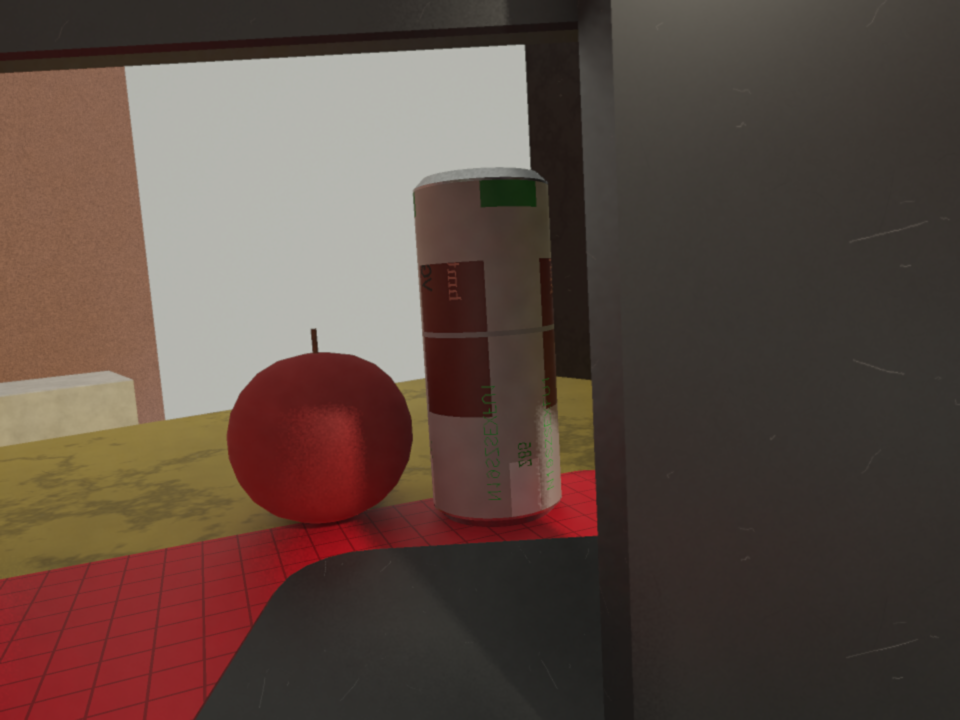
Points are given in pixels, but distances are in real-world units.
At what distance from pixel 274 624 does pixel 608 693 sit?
0.296 feet

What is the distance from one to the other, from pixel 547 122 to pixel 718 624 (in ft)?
2.308

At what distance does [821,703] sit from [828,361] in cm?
5.2

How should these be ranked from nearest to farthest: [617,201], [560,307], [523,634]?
[617,201]
[523,634]
[560,307]

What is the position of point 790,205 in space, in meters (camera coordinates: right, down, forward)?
(0.042, -0.021, 0.090)

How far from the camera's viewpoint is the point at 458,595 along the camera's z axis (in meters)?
0.178

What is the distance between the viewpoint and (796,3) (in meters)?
0.087

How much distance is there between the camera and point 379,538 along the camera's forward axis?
248 mm

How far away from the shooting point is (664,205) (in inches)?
3.53

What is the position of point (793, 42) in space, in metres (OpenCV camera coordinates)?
(0.042, -0.042, 0.087)

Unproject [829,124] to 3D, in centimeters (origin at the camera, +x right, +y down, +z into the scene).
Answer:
(4.7, -3.2, 8.9)

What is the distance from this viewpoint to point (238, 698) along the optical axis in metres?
0.138

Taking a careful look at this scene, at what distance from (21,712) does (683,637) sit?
0.505 feet

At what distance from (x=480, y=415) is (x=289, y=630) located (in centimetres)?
10.4

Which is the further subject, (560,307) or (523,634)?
(560,307)

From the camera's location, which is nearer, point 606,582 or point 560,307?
point 606,582

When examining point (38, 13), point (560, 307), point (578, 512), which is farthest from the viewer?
point (560, 307)

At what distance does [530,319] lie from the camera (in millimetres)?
244

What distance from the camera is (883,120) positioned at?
0.089 metres

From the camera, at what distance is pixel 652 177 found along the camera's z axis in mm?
89

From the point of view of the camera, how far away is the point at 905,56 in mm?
88

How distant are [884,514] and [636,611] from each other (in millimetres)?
38

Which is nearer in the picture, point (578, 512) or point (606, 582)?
point (606, 582)
